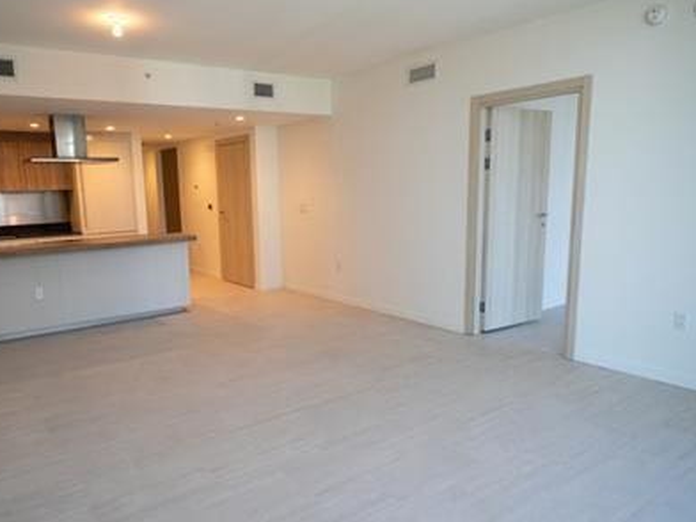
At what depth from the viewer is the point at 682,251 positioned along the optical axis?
366cm

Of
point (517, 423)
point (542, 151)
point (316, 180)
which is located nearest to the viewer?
point (517, 423)

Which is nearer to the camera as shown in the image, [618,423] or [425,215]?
[618,423]

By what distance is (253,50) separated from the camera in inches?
180

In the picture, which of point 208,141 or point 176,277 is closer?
point 176,277

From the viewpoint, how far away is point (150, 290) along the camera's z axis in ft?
17.7

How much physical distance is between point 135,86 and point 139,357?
240 cm

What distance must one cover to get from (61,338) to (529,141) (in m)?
4.70

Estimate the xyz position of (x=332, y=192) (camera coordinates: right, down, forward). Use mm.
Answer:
(-200, -785, 6179)

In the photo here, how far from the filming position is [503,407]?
11.0 ft

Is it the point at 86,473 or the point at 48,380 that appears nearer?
the point at 86,473

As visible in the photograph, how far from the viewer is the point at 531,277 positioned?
17.7 feet

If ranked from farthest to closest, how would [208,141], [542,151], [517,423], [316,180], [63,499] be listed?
[208,141] → [316,180] → [542,151] → [517,423] → [63,499]

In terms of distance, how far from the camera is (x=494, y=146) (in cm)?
479

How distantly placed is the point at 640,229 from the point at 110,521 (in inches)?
143

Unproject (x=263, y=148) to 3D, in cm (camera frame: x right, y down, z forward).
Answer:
(-109, -143, 670)

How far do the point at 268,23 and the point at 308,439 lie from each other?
289 cm

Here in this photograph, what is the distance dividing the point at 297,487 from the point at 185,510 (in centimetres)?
51

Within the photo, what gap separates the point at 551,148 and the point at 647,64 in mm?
1781

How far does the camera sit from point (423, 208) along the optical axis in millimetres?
5216

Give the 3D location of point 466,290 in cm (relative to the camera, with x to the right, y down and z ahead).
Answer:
(104, 27, 494)

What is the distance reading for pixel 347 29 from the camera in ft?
13.6

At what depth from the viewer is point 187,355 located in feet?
13.9
